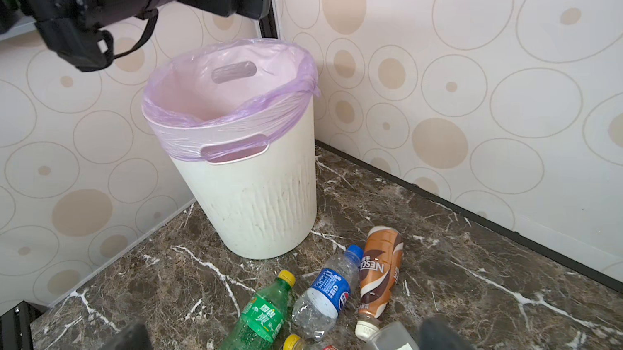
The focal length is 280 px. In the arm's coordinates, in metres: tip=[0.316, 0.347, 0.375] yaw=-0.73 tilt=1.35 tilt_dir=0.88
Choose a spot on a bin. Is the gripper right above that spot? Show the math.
Bin: at (253, 196)
Spot straight below the gripper: below the picture
Offset right in the picture: about -0.074 m
Offset up in the picture: about 0.264 m
Picture right, in the arm's axes = (cos(yaw), sin(yaw)) = (cos(-0.73), sin(-0.73)) = (0.745, -0.667)
Picture up, in the arm's axes = (-sin(yaw), cos(yaw)) = (0.667, 0.745)
Move = offset right * picture right + offset up * picture up = -0.074 * (0.745, -0.667) + 0.264 * (0.667, 0.745) = (0.121, 0.246) m
Goal = tip + move = (0.316, 0.347) + (0.121, 0.246) = (0.437, 0.593) m
Length of the move = sqrt(0.121^2 + 0.246^2) = 0.274 m
Lined up (within 0.02 m)? 0.274 >= 0.02, so no
